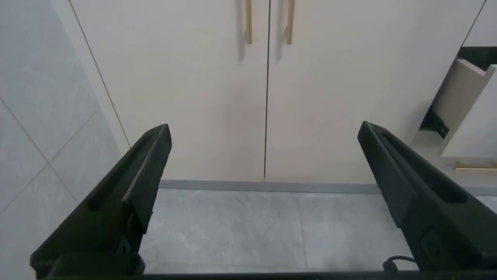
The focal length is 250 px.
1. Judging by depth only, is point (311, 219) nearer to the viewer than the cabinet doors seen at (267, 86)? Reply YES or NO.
NO.
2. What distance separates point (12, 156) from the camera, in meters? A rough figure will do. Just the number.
0.45
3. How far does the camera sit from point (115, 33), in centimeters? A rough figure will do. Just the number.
54
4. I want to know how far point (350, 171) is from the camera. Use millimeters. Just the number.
786
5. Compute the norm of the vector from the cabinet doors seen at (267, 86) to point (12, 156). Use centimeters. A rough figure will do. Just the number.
51
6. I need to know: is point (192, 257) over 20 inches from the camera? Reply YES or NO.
YES.
